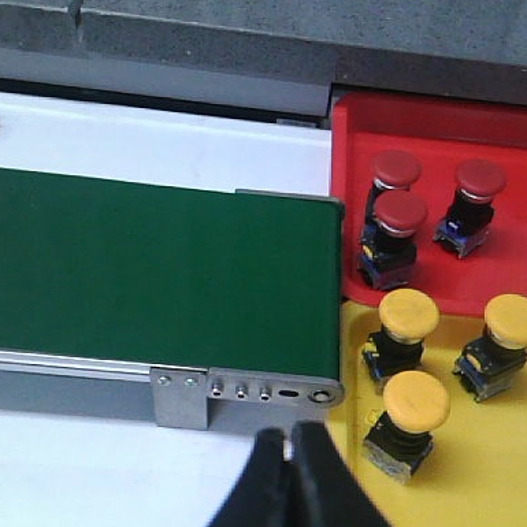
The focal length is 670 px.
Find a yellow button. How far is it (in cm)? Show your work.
Pixel: (415, 396)
Edges: (383, 402), (448, 402)
Apparent size = 448 - 383 = 65 px
True size: about 3.6 cm
Distance = focal length * true size / apparent size = 670 * 3.6 / 65 = 37.1 cm
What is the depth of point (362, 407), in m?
0.46
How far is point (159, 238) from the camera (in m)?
0.45
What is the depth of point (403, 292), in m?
0.43
